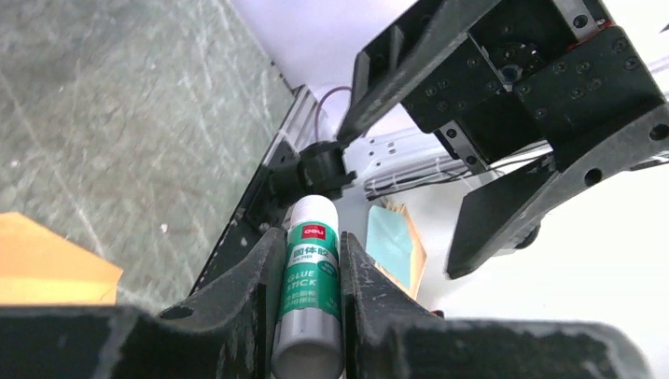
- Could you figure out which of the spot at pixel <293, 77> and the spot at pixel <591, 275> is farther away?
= spot at pixel <591, 275>
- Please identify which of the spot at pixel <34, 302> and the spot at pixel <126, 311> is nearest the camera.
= spot at pixel <126, 311>
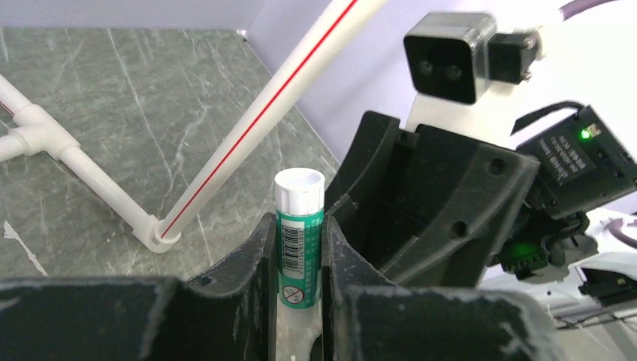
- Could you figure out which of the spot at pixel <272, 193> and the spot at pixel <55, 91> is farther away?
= spot at pixel <272, 193>
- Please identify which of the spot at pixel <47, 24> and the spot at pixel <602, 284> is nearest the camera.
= spot at pixel <602, 284>
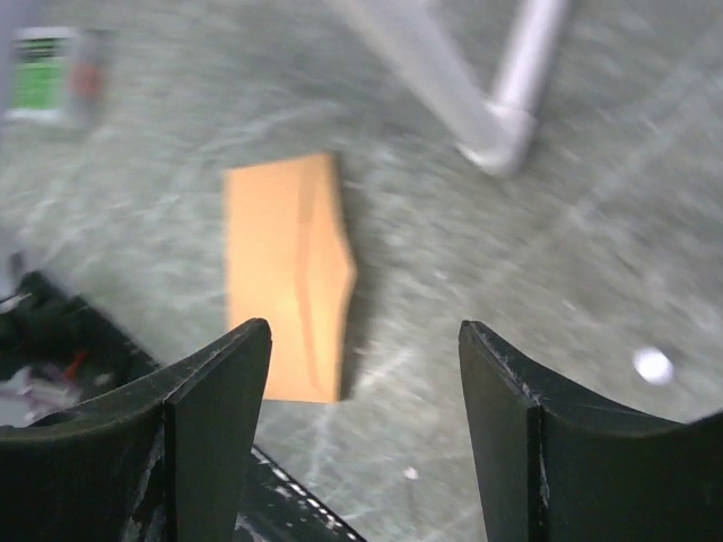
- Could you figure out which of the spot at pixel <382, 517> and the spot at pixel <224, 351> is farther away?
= spot at pixel <382, 517>
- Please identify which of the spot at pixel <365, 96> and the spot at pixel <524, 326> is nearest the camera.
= spot at pixel <524, 326>
